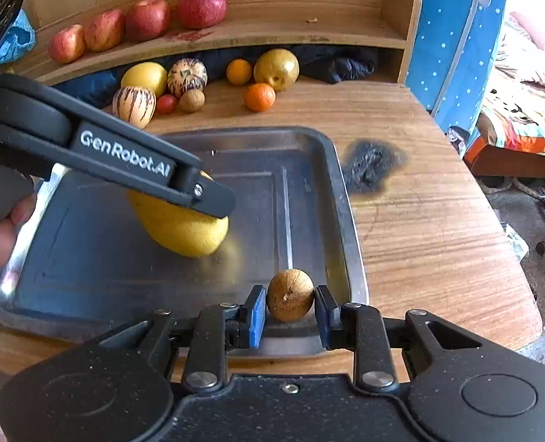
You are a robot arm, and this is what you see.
The wooden shelf @ (286, 31): how much farther than the tabletop @ (427, 226)? In centimetres, please.

10.5 centimeters.

Who's closer to the camera, point (481, 126) or the red apples @ (146, 19)?

The red apples @ (146, 19).

Judging from the image, how far is the small round brown fruit @ (290, 294) from the red apples @ (146, 19)? In centimetres, please.

38.5 centimeters.

